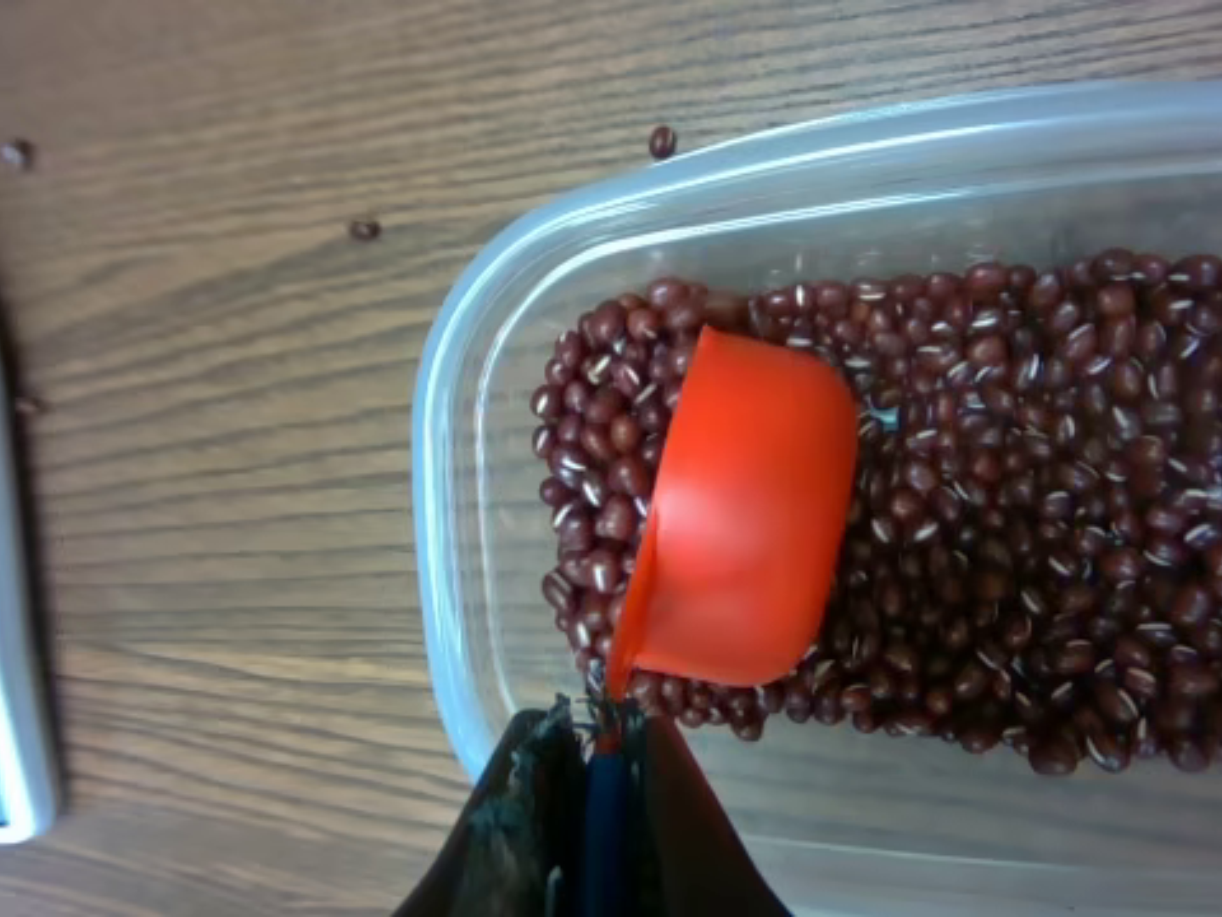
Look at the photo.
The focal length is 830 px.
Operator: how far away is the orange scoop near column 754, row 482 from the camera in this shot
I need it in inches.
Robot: Around 5.0 inches.
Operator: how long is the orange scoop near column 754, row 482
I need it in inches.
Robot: Around 2.2 inches.
